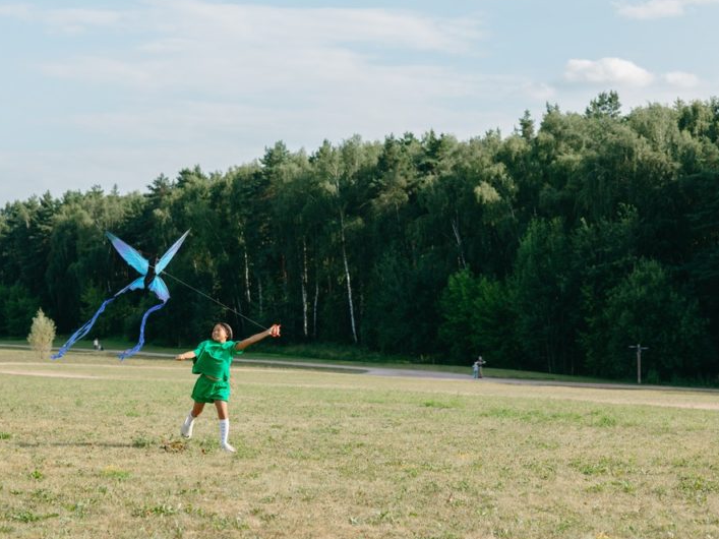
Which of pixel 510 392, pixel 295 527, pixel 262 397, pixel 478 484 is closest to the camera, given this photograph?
pixel 295 527

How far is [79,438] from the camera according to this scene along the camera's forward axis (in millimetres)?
17659

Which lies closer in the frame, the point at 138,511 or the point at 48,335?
the point at 138,511

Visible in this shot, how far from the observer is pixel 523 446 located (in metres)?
18.1

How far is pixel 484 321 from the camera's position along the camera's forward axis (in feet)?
244

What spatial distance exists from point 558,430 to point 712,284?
149ft

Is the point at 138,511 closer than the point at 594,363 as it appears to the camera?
Yes

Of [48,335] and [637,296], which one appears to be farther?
[48,335]

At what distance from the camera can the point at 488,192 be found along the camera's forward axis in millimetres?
74457

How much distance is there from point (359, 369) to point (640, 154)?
25.6 meters

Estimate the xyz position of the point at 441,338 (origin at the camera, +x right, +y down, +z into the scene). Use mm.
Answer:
(7071, 5912, 79062)

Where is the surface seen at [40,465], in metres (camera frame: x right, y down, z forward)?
(-5.12, 3.14, 14.33)

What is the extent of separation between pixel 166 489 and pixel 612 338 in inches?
2087

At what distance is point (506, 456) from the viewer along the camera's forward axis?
16683 millimetres

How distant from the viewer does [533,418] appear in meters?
24.4

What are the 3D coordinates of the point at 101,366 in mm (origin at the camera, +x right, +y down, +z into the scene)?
(-18450, 6949, 63963)

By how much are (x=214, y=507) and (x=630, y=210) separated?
56729mm

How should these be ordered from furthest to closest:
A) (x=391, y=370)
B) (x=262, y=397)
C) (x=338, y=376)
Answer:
(x=391, y=370) → (x=338, y=376) → (x=262, y=397)

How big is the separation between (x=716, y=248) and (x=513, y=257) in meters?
19.1

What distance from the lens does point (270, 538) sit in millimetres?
10508

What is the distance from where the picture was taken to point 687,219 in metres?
65.5

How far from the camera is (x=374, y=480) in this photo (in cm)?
1391

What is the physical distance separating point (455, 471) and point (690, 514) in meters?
3.78
